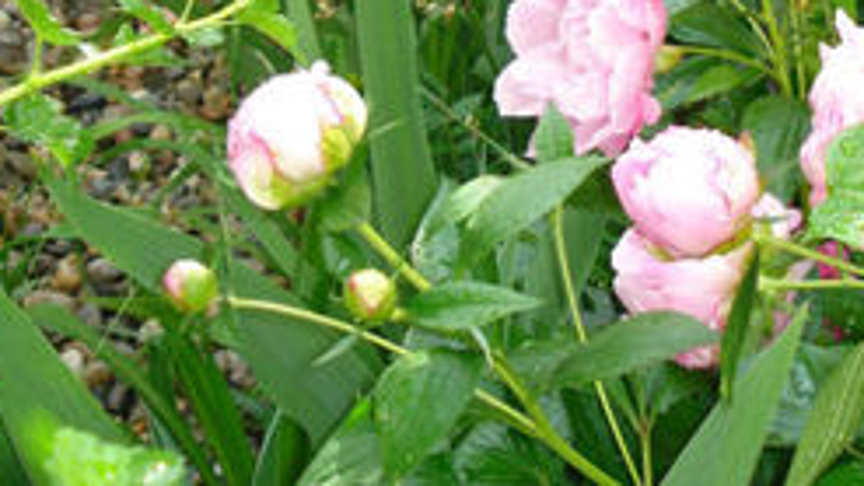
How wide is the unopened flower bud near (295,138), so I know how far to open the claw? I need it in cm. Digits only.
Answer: 6
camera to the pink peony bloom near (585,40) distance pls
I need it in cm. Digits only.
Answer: 136
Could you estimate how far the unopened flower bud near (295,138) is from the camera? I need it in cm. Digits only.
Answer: 119
